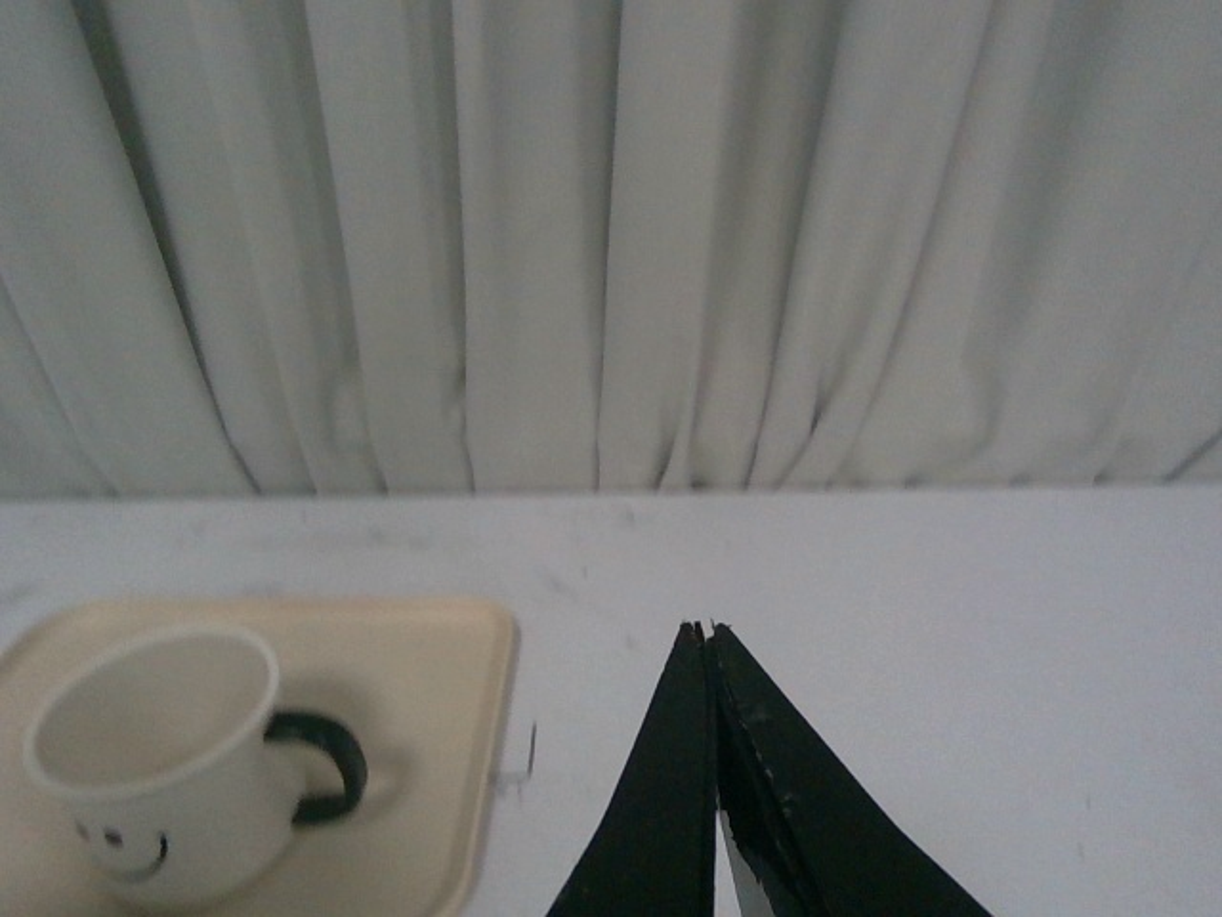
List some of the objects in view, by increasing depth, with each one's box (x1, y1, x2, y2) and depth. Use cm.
1. beige tray: [0, 598, 516, 917]; 45.8 cm
2. white curtain: [0, 0, 1222, 497]; 48.2 cm

